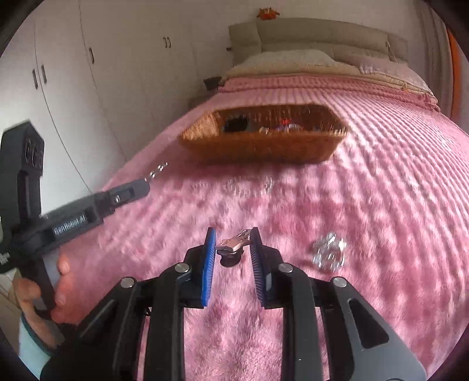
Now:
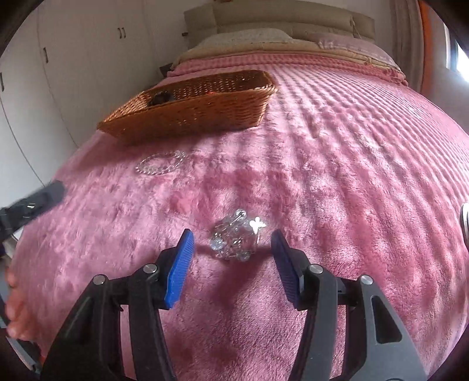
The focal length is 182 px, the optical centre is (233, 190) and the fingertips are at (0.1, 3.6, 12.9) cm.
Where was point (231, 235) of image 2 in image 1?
[325, 252]
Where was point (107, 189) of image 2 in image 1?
[193, 203]
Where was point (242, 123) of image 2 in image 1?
[318, 158]
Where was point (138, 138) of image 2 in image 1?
[216, 158]
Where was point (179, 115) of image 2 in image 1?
[265, 146]
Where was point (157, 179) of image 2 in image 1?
[252, 201]
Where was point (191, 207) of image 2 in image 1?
[290, 228]
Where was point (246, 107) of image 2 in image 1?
[324, 146]
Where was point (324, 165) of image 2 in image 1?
[381, 200]
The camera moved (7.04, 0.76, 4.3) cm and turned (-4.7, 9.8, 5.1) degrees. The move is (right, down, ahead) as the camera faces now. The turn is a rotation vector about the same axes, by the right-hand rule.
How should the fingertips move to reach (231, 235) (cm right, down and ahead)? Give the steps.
Same point in image 1: (325, 252)
Lens distortion: too large to triangulate
Estimated depth ≈ 13.3 cm
Right of the camera = (x − centre x) × depth / focal length = (231 − 233) × 13.3 / 182 = -0.1 cm
Down from the camera = (y − centre y) × depth / focal length = (235 − 190) × 13.3 / 182 = 3.3 cm
From the fingertips = (right, down, depth) − fingertips = (-0.1, 3.3, 13.3) − (0.1, 3.6, 12.9) = (-0.2, -0.3, 0.4) cm
Between the fingers? yes
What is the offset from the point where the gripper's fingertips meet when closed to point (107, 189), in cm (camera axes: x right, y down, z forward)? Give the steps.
Same point in image 1: (193, 203)
Lens distortion: too large to triangulate
Estimated depth ≈ 19.7 cm
Right of the camera ≈ -16.8 cm
Down from the camera ≈ -0.2 cm
From the fingertips = (right, down, depth) − fingertips = (-16.8, -0.2, 19.7) − (0.1, 3.6, 12.9) = (-16.9, -3.8, 6.8) cm
Between the fingers? no
